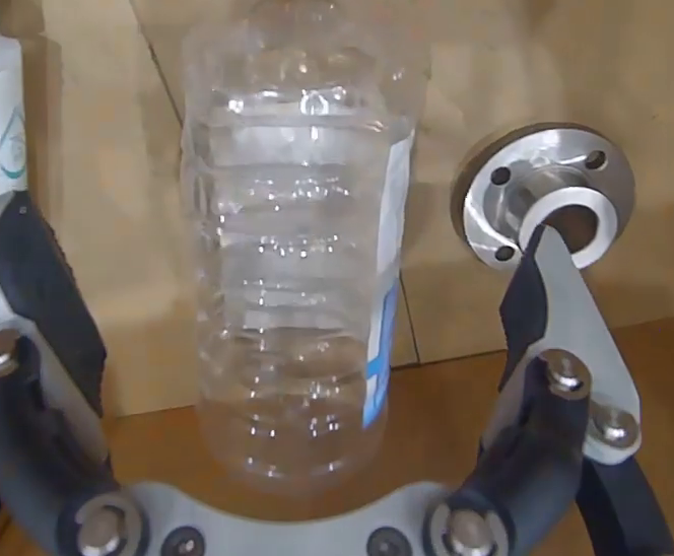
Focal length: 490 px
Seen from the camera, the metal flange at (548, 200) lies further off than the spot at (49, 251) by about 5.9 centimeters.
The estimated depth of the spot at (646, 132) from the camera is 16.2 centimeters.
Measured from the camera, the farther of the spot at (22, 428) and the spot at (623, 63) is the spot at (623, 63).
From the viewpoint of this photo, the spot at (49, 245) is 10.3 centimeters away.
The range from the camera to the spot at (56, 210) is 17.6 centimeters.
The spot at (22, 428) and the metal flange at (548, 200) are 15.5 centimeters apart.
The depth of the spot at (661, 158) is 16.7 centimeters.
